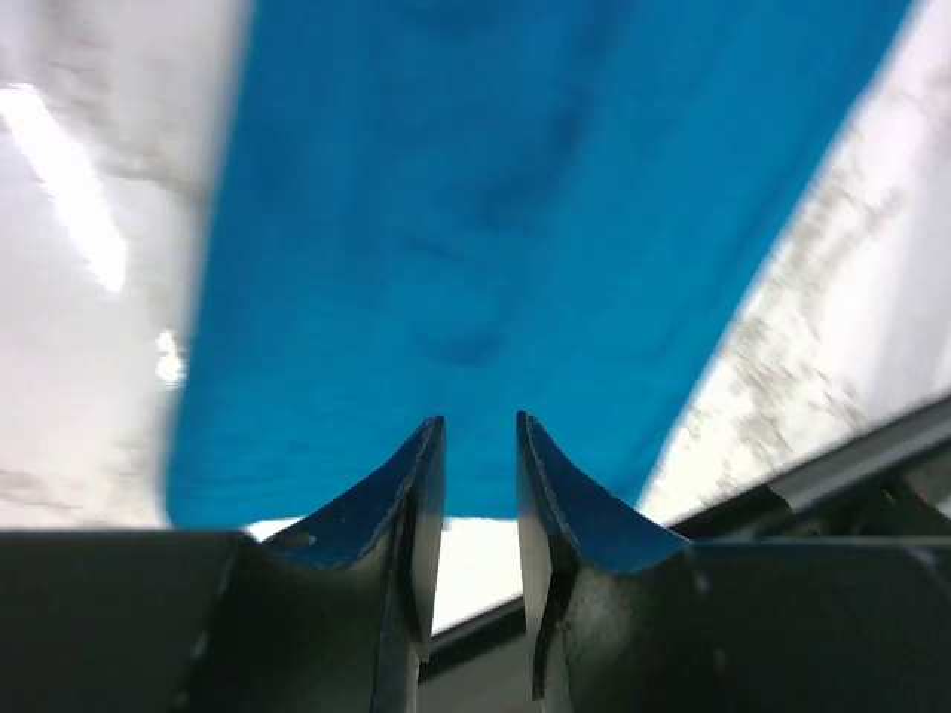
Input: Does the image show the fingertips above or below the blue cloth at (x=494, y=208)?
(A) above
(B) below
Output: (B)
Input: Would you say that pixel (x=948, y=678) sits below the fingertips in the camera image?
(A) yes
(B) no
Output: (A)
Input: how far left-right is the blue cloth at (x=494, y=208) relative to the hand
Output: right: 5 millimeters
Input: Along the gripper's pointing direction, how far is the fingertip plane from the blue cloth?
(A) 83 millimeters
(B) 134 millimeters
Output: (A)
